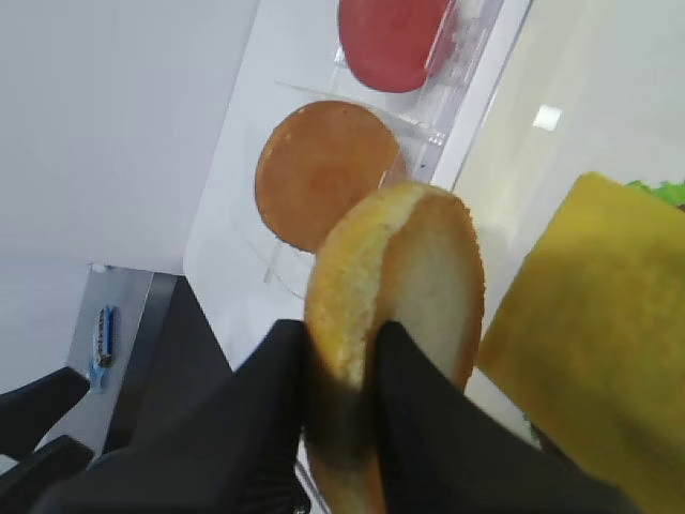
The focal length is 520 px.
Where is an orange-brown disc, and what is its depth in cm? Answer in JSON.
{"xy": [332, 152], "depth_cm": 29.7}
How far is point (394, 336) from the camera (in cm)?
10.7
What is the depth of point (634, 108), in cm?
21.7
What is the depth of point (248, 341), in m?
0.500
